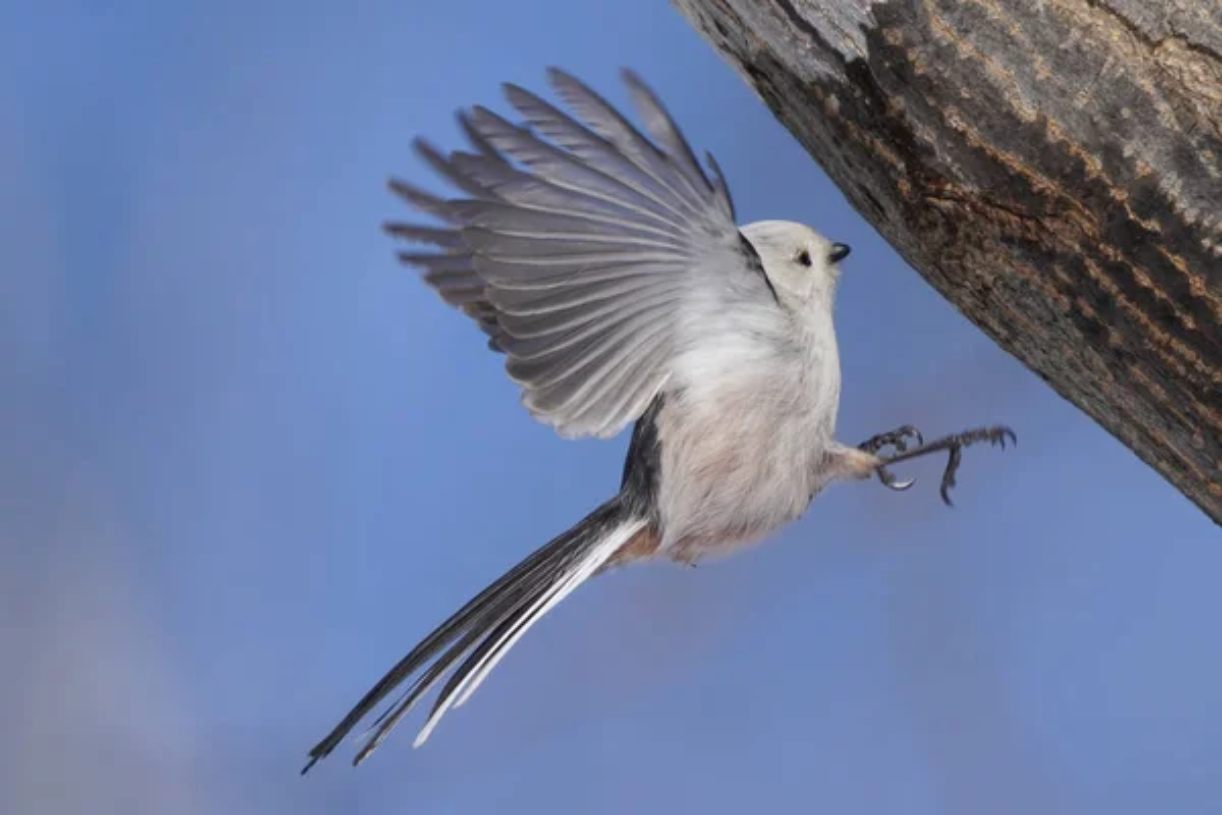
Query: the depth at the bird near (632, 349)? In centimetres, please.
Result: Approximately 35.9 centimetres.
